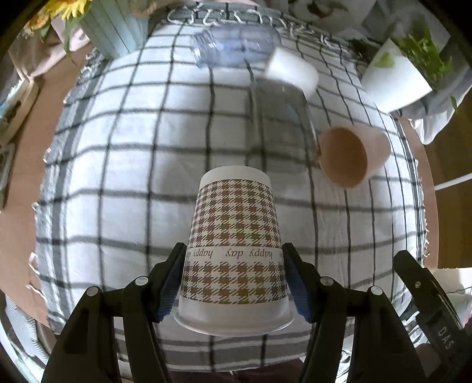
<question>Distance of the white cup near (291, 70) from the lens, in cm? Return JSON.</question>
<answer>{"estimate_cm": 16.2}</answer>
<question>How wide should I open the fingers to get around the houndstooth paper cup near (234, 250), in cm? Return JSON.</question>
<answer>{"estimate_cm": 5.0}</answer>
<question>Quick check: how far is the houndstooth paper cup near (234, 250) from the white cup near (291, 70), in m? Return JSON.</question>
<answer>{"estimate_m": 0.202}</answer>
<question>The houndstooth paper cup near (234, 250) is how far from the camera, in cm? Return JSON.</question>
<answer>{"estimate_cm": 8.1}</answer>
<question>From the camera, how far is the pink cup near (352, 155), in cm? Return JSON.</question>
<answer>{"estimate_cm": 16.9}</answer>
